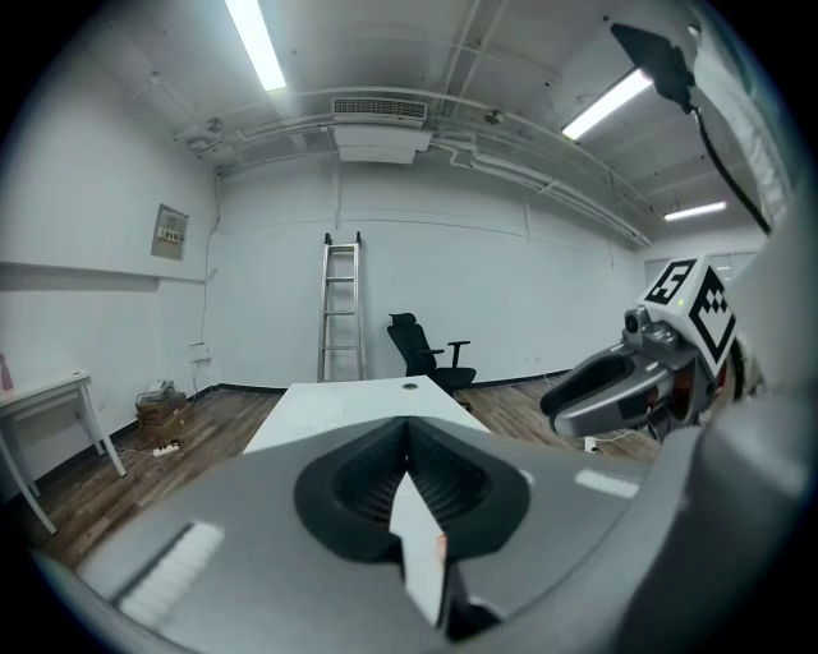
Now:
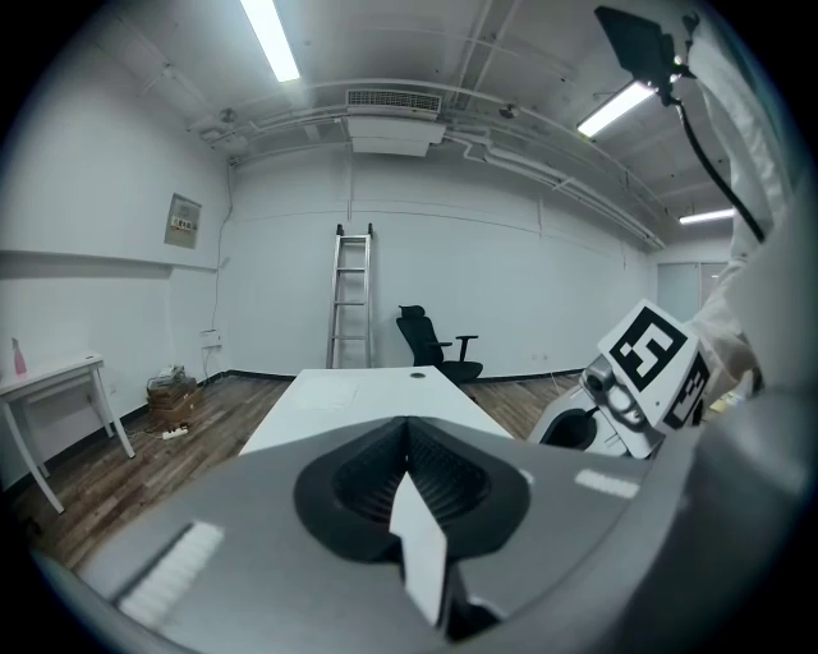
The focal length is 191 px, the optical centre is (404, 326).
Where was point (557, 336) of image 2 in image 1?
[549, 337]
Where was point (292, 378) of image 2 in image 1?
[283, 391]
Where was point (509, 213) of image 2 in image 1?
[496, 218]
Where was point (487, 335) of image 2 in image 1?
[478, 340]
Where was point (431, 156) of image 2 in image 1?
[417, 163]
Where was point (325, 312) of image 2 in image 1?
[315, 322]
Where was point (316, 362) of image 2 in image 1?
[307, 373]
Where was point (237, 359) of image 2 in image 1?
[226, 372]
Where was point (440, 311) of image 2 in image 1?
[430, 317]
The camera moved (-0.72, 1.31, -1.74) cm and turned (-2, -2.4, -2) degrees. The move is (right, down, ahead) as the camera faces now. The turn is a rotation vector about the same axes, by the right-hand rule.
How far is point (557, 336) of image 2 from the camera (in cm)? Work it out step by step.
Same point in image 1: (549, 337)
Lens distortion: too large to triangulate
Depth by eye ~ 233.0 cm
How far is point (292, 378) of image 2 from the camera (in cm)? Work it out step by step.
Same point in image 1: (283, 391)
Lens distortion: too large to triangulate
Depth by eye ~ 208.4 cm
